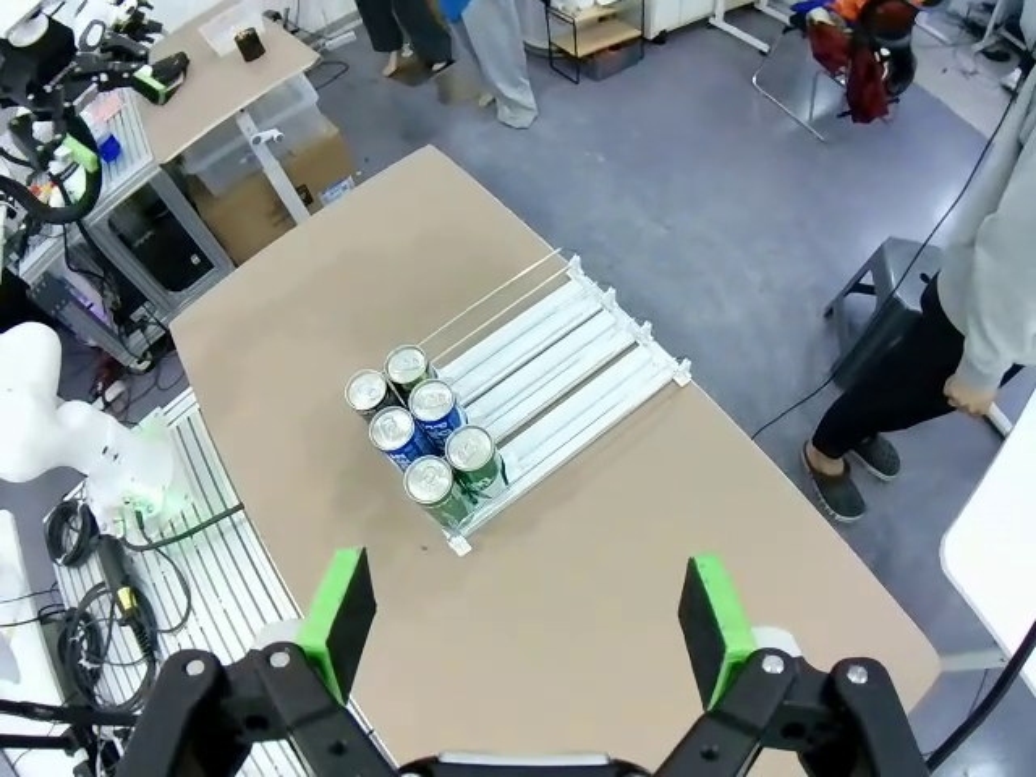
Can you estimate how wide the green can near (473, 454) actually is? Reply in plain English.
Answer:
0.049 metres wide.
When you look at this photo, can you tell me which of the two, the rack near (570, 365) or the cardboard box, is positioned farther away from the camera that took it? Reply in plain English.
Answer:
Probably the cardboard box.
What's the range from the camera to the blue can near (397, 436)? Reply in plain English.
Answer:
About 0.621 metres.
The green can near (473, 454) — depth? Reply in plain English.
Answer:
About 0.603 metres.
